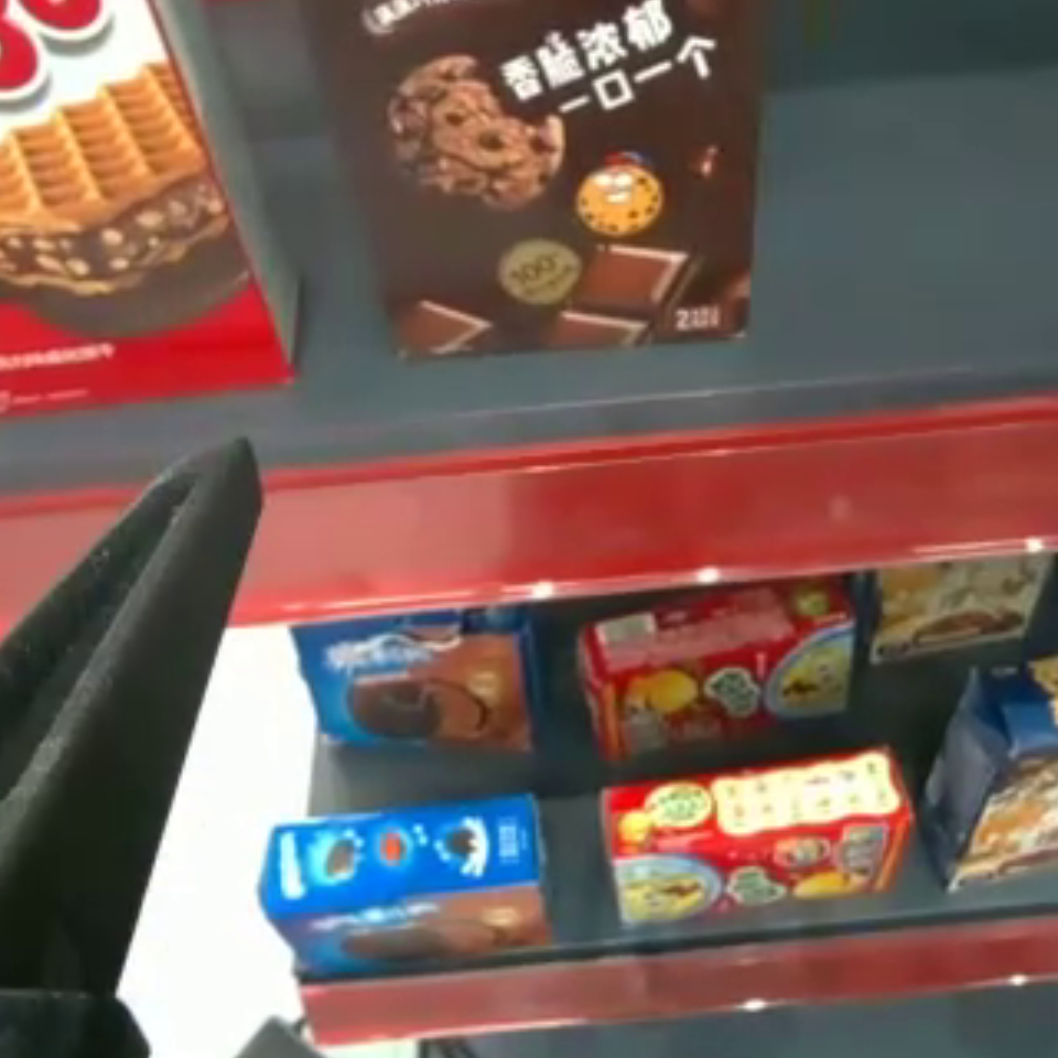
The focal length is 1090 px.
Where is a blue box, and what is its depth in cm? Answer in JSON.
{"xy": [398, 887], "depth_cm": 47.3}
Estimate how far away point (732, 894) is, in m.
0.508
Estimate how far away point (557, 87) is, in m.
0.195
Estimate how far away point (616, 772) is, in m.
0.581
